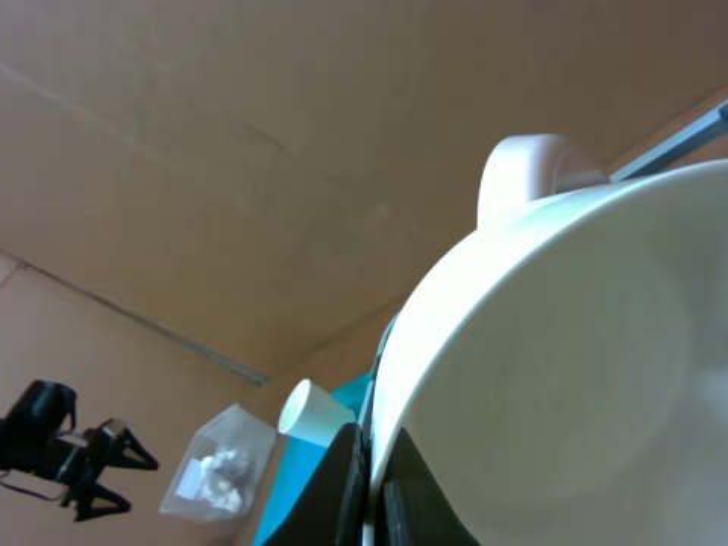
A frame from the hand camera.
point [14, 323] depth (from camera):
112.2cm
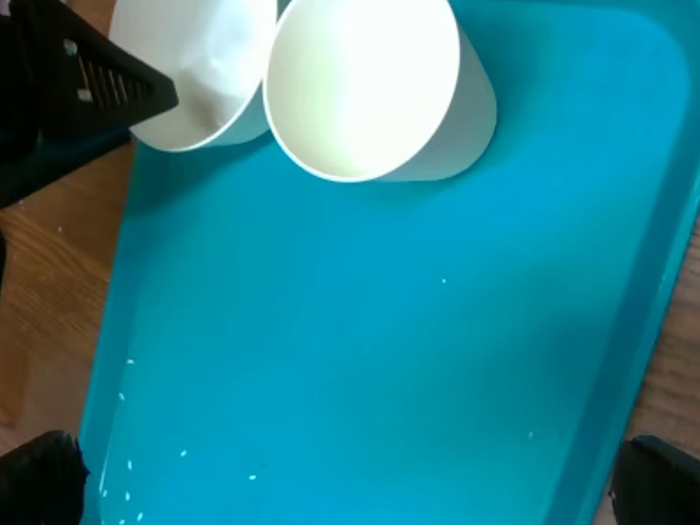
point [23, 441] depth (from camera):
45.4cm
